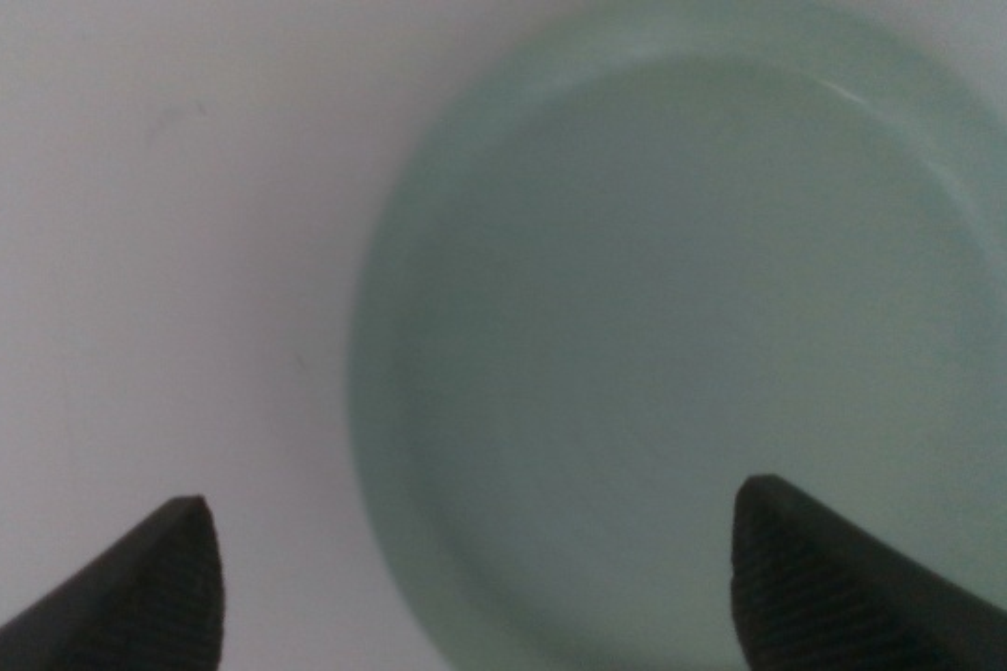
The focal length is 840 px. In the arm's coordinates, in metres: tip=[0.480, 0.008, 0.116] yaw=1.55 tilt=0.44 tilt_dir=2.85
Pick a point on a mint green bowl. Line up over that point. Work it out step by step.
Mint green bowl: pixel (705, 289)
Spot straight below the gripper: (434, 472)
Offset right in the image ≈ 0.070 m
Offset up in the image ≈ 0.042 m
Image right, in the arm's axes = (cos(yaw), sin(yaw)) = (cos(1.55), sin(1.55)) = (0.021, 1.000)
Image up, in the arm's axes = (-sin(yaw), cos(yaw)) = (-1.000, 0.021)
Move = offset right × image right + offset up × image up = 0.070 × (0.021, 1.000) + 0.042 × (-1.000, 0.021) = (-0.041, 0.071) m
New position = tip + move = (0.480, 0.008) + (-0.041, 0.071) = (0.439, 0.079) m
Distance to move = √((-0.041)² + 0.071²) = 0.082 m
Lined up before moving (within 0.02 m)? 0.082 ≥ 0.02, so no
